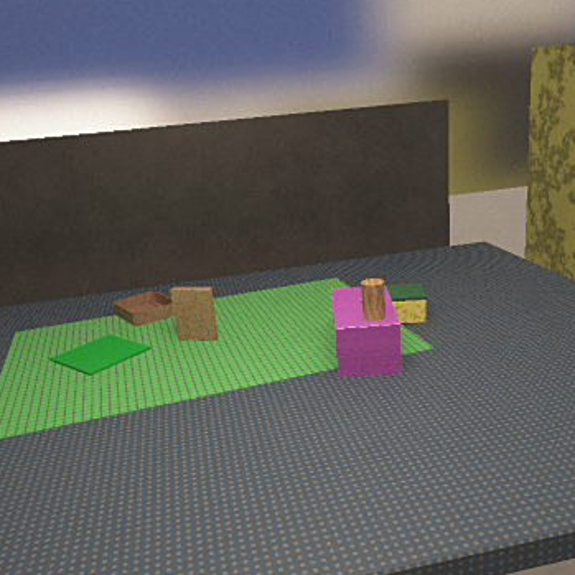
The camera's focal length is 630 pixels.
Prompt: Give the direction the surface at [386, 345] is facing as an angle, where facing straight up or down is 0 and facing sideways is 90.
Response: 90°

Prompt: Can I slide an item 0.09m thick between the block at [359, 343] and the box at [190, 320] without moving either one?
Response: yes

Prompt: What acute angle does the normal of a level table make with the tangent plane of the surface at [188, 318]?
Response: 0°

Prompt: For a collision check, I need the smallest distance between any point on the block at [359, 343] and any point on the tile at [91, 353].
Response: 0.26m

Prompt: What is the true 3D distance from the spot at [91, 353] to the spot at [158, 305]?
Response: 0.20m

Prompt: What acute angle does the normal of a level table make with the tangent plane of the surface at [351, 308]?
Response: 90°

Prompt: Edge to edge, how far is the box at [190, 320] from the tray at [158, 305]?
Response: 0.09m

